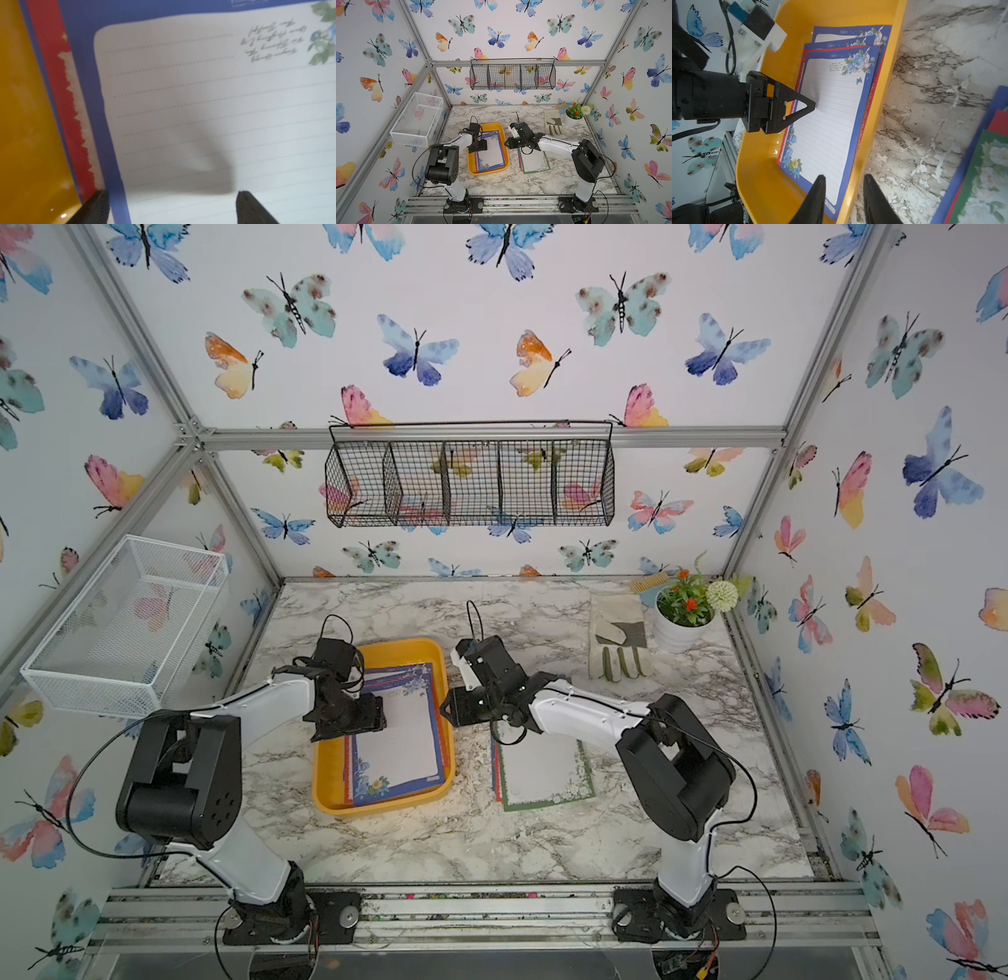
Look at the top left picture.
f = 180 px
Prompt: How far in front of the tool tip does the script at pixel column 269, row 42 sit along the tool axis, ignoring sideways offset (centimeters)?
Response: 2.0

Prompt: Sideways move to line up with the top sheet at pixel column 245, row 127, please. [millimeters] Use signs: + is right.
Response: 38

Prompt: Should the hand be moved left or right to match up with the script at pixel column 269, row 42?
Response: right

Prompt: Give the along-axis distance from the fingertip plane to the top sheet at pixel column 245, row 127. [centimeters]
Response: 1.3

